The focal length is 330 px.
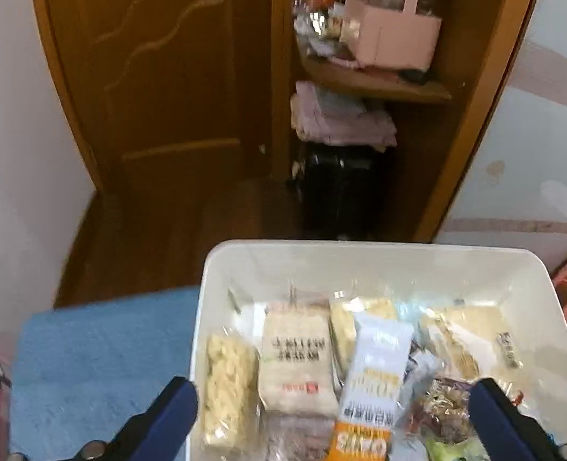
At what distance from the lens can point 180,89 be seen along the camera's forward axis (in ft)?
3.73

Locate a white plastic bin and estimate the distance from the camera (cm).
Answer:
(566, 348), 19.6 cm

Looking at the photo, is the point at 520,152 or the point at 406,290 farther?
the point at 520,152

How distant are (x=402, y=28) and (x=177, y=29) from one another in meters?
0.77

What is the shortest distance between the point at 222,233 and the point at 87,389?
1.03 metres

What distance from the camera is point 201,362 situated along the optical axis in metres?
0.21

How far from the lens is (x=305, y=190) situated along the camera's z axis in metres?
1.05

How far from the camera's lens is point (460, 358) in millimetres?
236

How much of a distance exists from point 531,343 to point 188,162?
1388 mm

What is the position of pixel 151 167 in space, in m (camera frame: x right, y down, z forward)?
(-0.591, -0.296, 1.387)

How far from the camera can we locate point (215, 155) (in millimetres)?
1386

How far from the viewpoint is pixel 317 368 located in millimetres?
235

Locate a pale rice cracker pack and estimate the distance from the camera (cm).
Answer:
[296,365], 23.8 cm

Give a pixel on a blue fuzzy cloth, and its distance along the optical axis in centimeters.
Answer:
[99, 348], 29.6 centimeters

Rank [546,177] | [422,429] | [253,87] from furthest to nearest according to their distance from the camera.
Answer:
[253,87] > [546,177] > [422,429]

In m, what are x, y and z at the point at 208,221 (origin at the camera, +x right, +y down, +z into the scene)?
(-0.306, -0.043, 1.332)

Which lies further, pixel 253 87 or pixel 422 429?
pixel 253 87

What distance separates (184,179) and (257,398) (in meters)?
1.36

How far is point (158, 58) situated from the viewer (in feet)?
3.37

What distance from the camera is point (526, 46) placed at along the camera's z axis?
42.9cm
